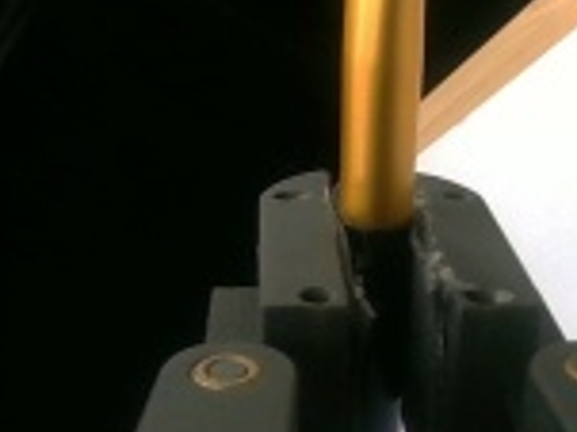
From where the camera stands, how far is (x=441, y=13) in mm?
1425

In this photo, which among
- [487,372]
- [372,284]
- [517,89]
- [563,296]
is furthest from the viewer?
[517,89]

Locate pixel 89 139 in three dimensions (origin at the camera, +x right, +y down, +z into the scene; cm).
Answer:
(-32.3, -12.3, 137.2)

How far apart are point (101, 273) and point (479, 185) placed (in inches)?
38.66

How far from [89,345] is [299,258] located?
1.204 metres

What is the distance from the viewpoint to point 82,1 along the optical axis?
1444 mm

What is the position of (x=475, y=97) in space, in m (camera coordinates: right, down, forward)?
(0.113, -0.071, 0.503)

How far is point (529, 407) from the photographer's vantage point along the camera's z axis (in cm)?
7.4

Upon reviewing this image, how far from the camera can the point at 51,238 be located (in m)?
1.276

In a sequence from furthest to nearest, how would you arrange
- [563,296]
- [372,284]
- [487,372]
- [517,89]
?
[517,89]
[563,296]
[372,284]
[487,372]

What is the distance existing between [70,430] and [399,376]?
117.1 cm

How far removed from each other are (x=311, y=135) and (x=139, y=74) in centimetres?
33.6

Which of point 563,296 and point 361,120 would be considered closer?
point 361,120

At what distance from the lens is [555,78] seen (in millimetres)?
379

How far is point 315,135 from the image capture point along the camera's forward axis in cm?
157.7

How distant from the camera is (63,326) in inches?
48.46

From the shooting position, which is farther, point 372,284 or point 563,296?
point 563,296

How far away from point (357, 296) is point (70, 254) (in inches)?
48.66

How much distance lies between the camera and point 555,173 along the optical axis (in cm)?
33.8

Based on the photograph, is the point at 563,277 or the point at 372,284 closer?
the point at 372,284

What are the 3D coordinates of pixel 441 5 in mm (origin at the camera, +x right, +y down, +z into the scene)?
(258, -351, 1416)

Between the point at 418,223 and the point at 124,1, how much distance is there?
1436 mm

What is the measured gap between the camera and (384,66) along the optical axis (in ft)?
0.319
